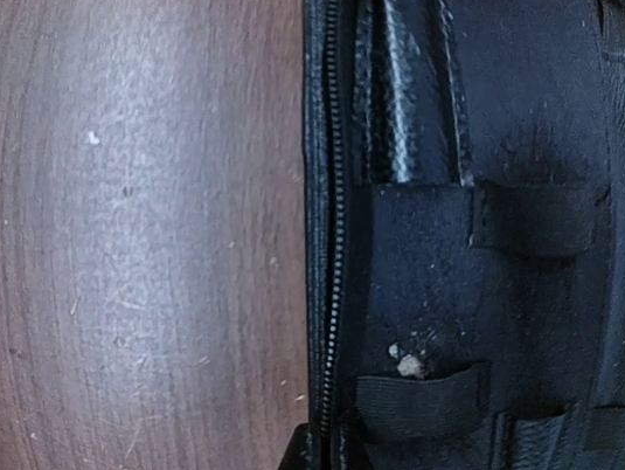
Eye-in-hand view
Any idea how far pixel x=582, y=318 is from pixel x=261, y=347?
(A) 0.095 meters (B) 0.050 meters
A
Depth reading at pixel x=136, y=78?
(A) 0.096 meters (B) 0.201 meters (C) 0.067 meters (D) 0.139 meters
A
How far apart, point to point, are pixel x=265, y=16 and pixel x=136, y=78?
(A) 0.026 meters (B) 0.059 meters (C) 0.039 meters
C
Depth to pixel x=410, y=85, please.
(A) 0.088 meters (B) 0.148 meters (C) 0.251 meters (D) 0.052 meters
A
